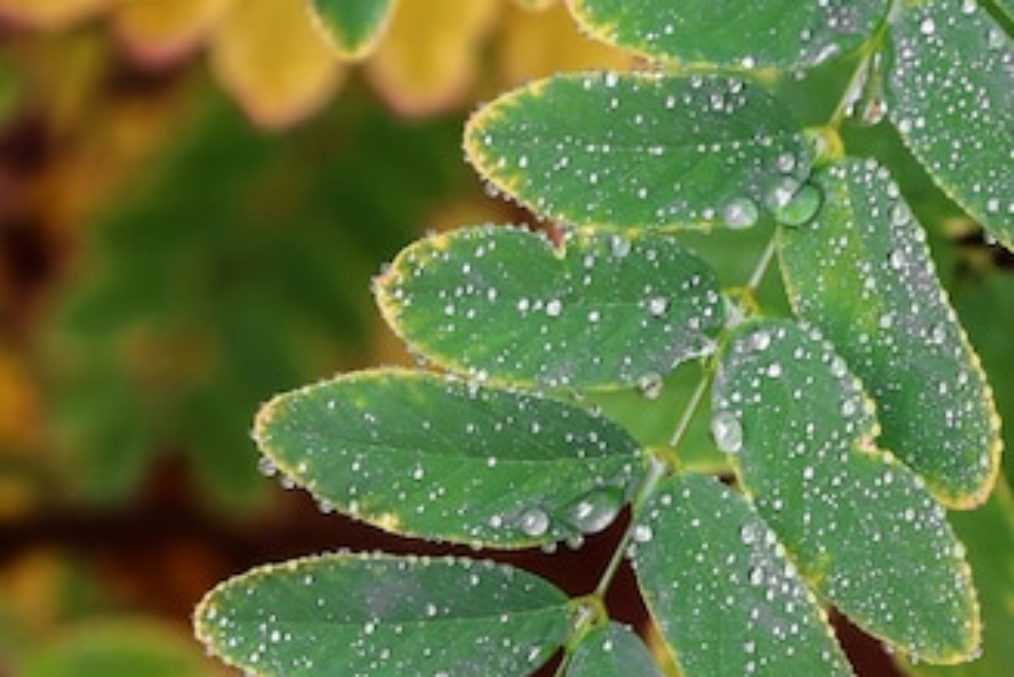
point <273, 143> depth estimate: 413 mm
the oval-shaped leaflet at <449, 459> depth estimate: 225 mm
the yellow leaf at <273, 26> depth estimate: 328 mm
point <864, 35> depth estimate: 234 mm
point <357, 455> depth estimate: 224 mm
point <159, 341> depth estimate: 427 mm
